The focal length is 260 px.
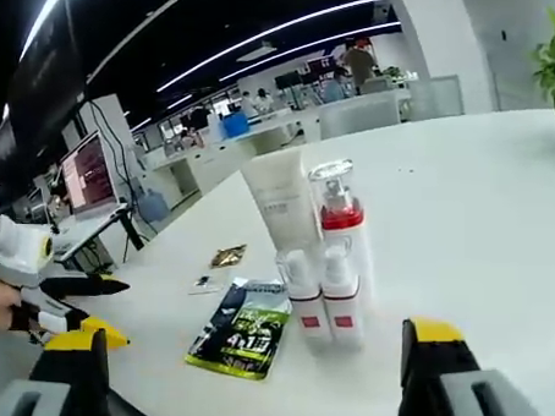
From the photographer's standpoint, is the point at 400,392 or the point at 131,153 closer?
the point at 400,392

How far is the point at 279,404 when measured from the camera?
0.184m

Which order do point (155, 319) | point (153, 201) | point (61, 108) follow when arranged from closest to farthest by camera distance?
point (155, 319)
point (61, 108)
point (153, 201)

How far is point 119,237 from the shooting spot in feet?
6.222

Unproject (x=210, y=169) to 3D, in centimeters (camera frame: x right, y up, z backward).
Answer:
(-79.0, 46.4, -297.1)

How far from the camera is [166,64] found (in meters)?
3.978

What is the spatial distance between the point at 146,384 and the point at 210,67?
5755 millimetres

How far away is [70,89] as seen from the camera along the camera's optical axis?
411 millimetres

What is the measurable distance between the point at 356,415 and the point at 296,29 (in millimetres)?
6029

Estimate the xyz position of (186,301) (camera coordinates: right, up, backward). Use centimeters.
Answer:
(-14.4, -15.1, -37.5)

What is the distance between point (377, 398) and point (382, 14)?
19.780ft

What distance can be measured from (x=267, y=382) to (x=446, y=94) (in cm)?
196.5

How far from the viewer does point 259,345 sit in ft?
0.834

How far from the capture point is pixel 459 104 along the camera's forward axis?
1374mm

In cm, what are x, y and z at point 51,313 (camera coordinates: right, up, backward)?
(-21.1, -10.1, -15.7)

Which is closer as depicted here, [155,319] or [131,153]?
[155,319]

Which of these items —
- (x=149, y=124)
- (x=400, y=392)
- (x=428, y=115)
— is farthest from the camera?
(x=149, y=124)

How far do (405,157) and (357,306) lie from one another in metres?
0.564

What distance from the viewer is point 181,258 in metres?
0.522

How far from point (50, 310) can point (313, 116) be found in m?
2.485

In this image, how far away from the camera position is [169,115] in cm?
495.9

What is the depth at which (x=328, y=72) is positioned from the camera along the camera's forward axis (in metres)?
4.401

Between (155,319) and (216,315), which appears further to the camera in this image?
(155,319)
